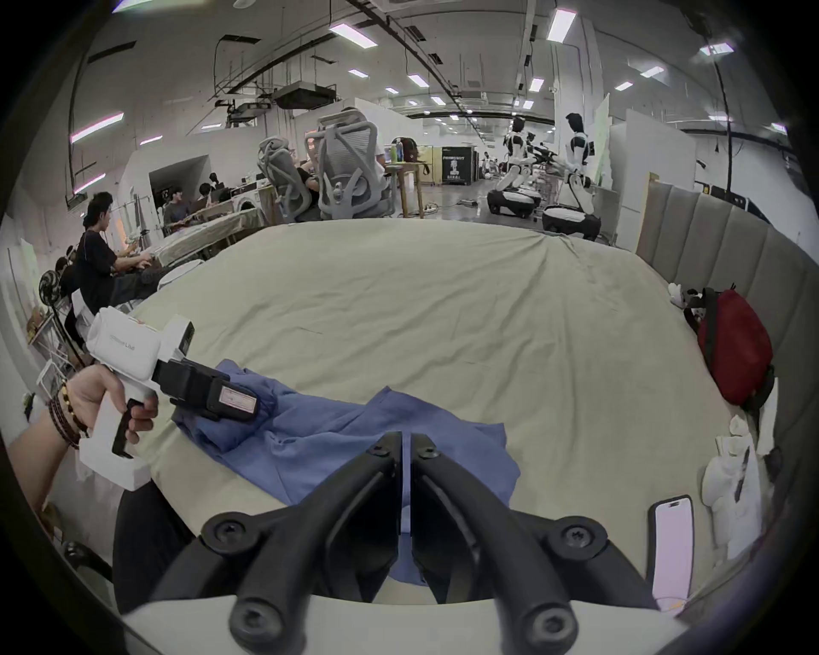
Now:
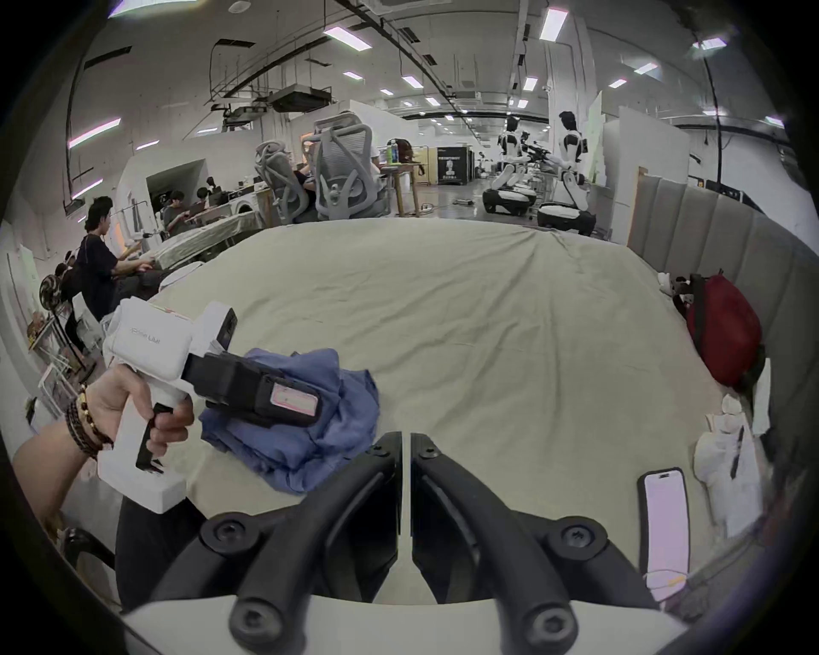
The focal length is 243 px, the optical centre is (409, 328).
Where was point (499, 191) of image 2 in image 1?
[504, 192]
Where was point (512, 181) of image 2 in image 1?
[517, 182]
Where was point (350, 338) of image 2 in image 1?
[352, 352]
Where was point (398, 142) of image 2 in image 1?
[403, 141]
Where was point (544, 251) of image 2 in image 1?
[555, 259]
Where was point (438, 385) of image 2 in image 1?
[449, 409]
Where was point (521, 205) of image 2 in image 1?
[526, 207]
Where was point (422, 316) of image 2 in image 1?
[431, 329]
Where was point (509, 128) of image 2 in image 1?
[515, 129]
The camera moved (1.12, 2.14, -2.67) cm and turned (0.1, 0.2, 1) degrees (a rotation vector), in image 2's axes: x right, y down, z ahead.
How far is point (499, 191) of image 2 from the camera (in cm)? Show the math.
Same point in image 1: (504, 192)
Lens distortion: too large to triangulate
Depth by eye ≈ 308.9 cm
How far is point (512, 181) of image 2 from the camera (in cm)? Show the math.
Same point in image 1: (517, 182)
Lens distortion: too large to triangulate
Depth by eye ≈ 313.1 cm
